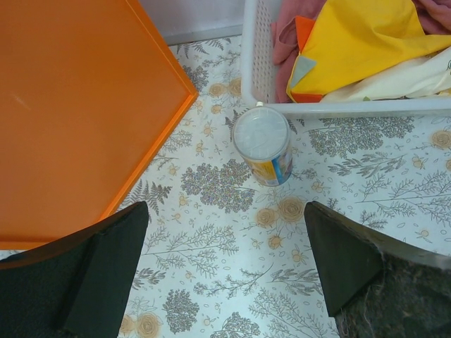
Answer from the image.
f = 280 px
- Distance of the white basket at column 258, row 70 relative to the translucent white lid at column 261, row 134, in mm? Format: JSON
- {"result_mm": 144}
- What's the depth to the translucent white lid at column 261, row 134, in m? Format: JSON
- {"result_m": 0.311}
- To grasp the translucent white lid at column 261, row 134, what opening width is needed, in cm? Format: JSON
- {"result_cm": 6.4}
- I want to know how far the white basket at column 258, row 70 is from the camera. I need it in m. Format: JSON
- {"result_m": 0.405}
